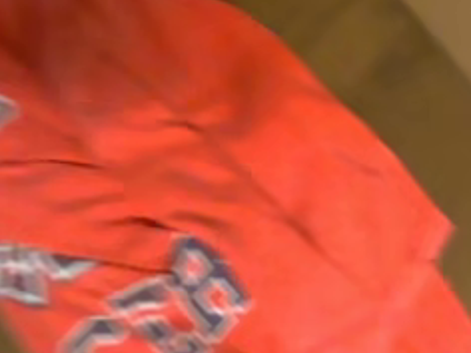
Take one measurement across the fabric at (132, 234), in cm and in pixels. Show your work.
True size ≈ 21.0 cm
Edges: (29, 351), (291, 56)
Size in pixels = √((291 − 29)² + (351 − 56)²) = 395 px
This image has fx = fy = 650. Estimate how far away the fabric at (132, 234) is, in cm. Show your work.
Distance = focal length × true size ÷ size in pixels = 650 × 21.0 ÷ 395 = 34.6 cm
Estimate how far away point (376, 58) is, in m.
0.374
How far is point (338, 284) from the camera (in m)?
0.345
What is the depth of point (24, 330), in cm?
30.7
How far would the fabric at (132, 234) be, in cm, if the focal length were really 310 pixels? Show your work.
Distance = focal length × true size ÷ size in pixels = 310 × 21.0 ÷ 395 = 16.5 cm
